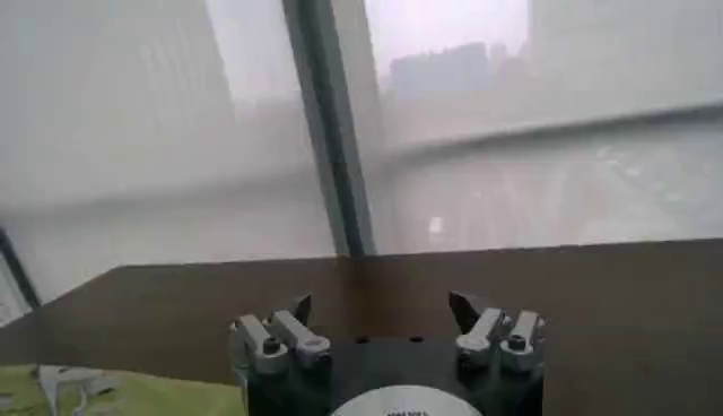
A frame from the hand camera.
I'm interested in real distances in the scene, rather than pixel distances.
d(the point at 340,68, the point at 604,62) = 464 millimeters
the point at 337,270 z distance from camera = 620 millimeters
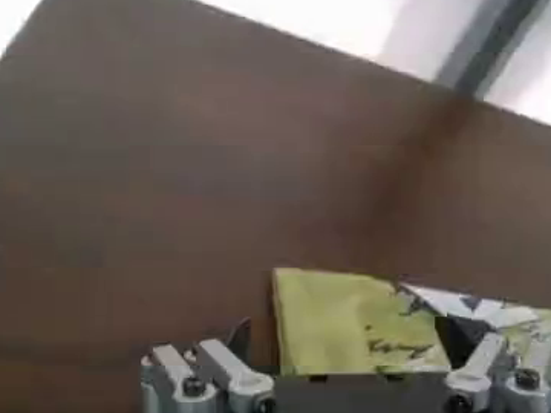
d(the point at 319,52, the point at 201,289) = 323 millimeters
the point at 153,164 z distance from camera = 378 millimeters
